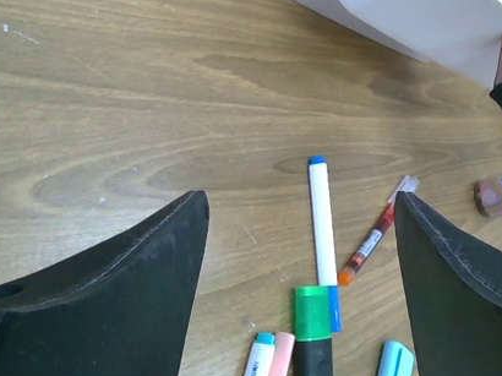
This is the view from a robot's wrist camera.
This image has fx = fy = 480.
Query: How much farther forward along the gripper's pointing direction is the red pen near <356, 261> than the fingertips, in meters? Roughly is fine.
Result: 0.08 m.
Query: How much left-right adjustment before the fingers are lined up with the red pen near <356, 261>, in meters? Roughly is fine.
Result: Right: 0.03 m.
